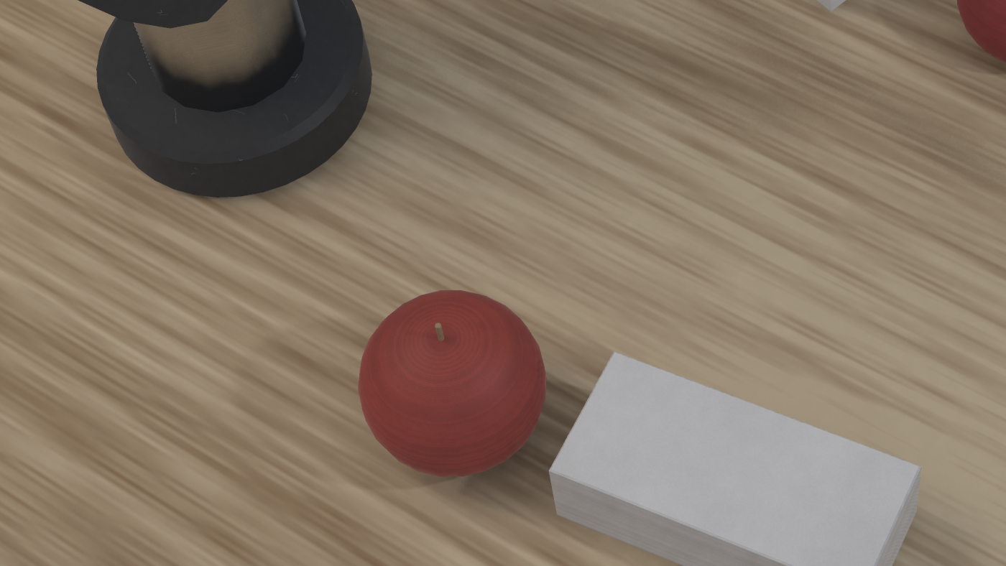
| lens-to-pixel (667, 416) distance | 93 cm |
| estimated depth of the box at (726, 478) | 91 cm |
| camera range to pixel (733, 504) | 90 cm |
| pixel (91, 256) depth value | 105 cm |
